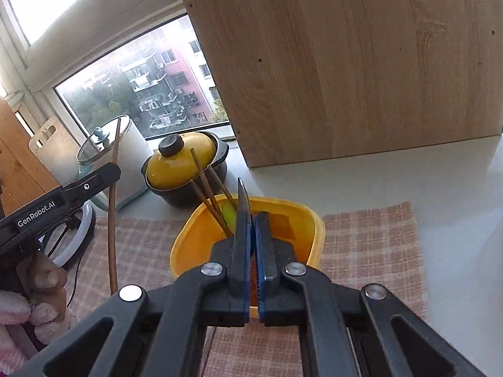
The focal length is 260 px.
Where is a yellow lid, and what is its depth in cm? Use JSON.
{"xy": [170, 168], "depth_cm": 45.4}
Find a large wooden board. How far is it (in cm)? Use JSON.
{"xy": [358, 30], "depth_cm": 32.5}
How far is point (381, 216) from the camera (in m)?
0.338
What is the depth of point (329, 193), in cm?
41.0
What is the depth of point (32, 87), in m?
0.589
